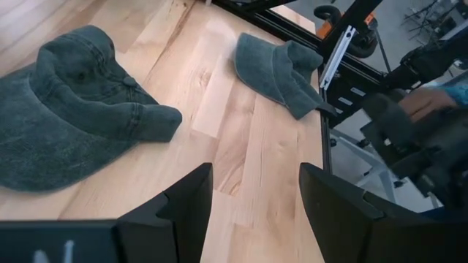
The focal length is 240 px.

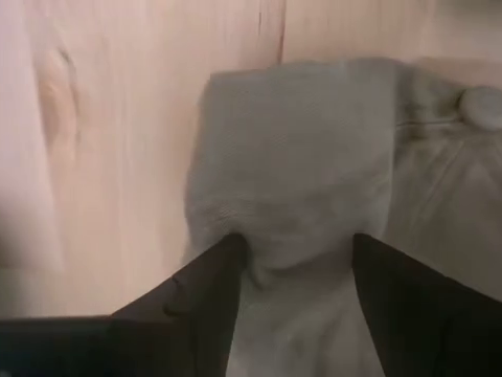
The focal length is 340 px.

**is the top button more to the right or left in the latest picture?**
right

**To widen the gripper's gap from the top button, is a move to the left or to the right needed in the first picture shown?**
right

